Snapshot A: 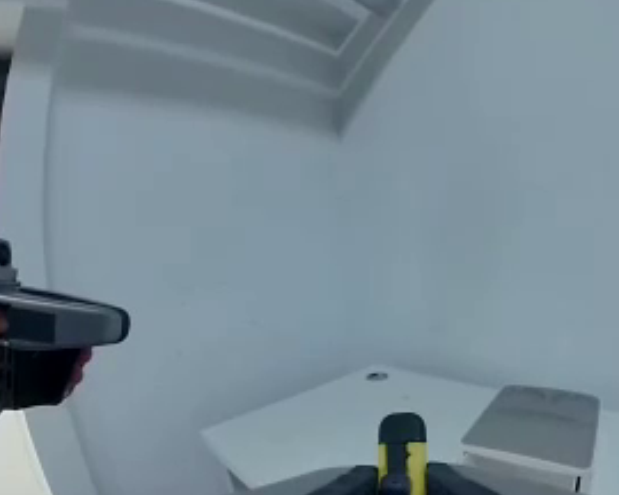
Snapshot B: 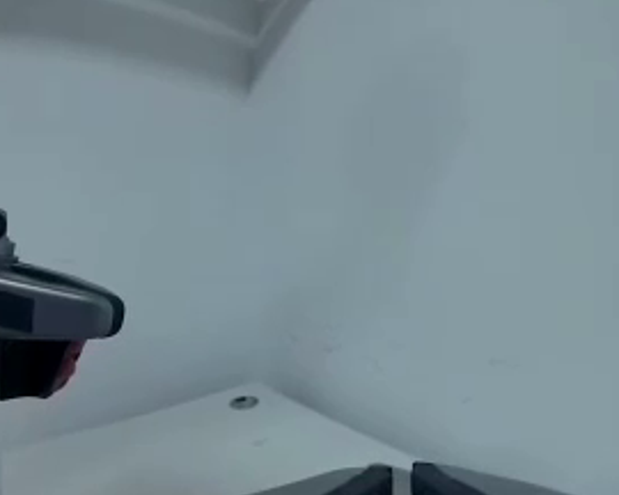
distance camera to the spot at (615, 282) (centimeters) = 35
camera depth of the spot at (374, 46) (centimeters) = 70
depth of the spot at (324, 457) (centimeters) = 55
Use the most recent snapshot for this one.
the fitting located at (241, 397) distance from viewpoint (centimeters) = 81
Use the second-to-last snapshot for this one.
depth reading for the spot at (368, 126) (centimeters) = 120
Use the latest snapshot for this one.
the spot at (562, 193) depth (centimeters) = 42
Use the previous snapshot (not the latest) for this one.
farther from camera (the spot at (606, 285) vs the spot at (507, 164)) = spot at (507, 164)
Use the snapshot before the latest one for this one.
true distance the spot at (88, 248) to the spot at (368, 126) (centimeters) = 92
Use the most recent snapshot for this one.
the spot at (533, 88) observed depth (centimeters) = 45
